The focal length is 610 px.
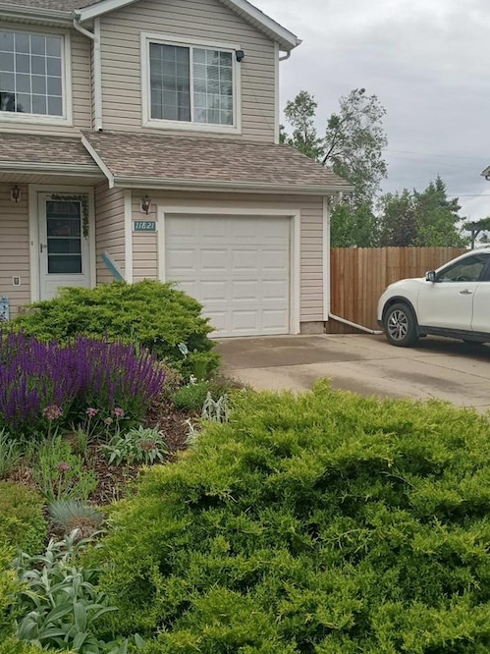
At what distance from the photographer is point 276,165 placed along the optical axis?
11655 mm

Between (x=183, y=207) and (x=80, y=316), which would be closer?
(x=80, y=316)

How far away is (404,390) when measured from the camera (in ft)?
22.7

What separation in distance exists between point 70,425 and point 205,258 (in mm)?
6685

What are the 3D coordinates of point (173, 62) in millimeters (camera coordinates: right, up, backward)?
(-1405, 5190, -11667)

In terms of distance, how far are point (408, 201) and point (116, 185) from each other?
2901 centimetres

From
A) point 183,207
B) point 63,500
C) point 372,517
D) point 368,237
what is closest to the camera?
point 372,517

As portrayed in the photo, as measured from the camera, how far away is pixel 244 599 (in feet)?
6.10

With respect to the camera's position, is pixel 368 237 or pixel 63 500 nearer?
pixel 63 500

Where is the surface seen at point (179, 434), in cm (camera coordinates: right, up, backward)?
(-50, -82, -467)

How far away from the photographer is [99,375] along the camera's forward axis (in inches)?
177

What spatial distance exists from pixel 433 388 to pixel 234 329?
478cm

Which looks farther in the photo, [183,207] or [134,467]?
[183,207]

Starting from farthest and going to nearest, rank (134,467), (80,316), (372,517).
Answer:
(80,316) → (134,467) → (372,517)

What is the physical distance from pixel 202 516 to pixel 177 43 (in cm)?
1141

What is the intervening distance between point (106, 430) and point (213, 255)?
272 inches

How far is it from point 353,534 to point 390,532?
12 centimetres

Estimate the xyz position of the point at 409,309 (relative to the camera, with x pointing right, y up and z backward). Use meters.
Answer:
(2.68, 0.28, -9.97)

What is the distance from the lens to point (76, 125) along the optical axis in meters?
11.3

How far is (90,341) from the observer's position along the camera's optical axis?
5.45m

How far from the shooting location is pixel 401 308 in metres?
10.1

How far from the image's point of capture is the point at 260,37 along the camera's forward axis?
12.4 m

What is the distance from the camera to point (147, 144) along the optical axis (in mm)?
11036
